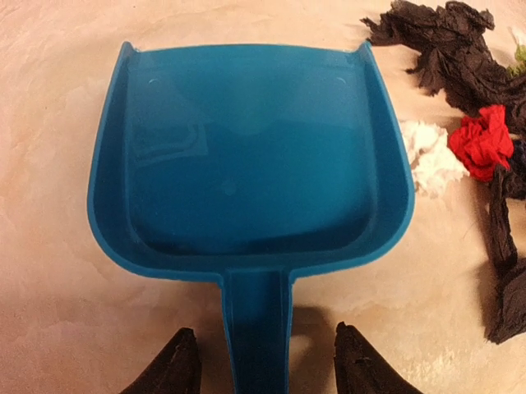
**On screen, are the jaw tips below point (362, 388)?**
No.

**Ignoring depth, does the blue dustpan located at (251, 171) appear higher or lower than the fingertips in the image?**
The blue dustpan located at (251, 171) is higher in the image.

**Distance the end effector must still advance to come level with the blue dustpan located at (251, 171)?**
It's 1.7 inches.

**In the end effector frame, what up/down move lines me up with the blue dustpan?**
Moving 1.8 inches up aligns it.

